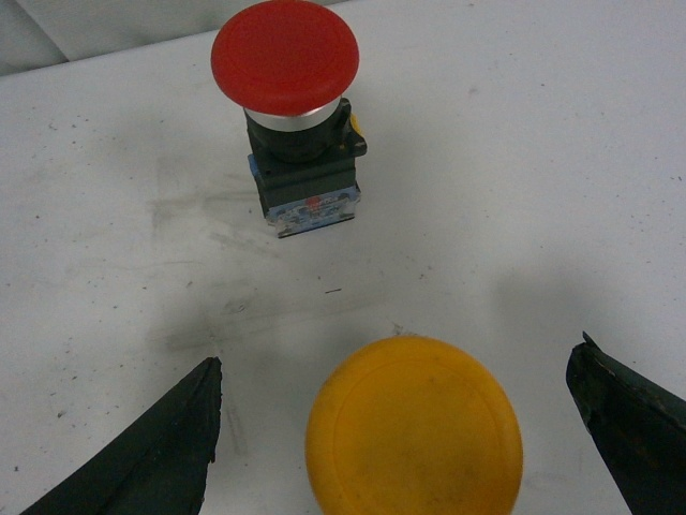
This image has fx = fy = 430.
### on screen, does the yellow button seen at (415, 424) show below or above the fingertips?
below

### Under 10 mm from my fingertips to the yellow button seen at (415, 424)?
no

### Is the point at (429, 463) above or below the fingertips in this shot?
below

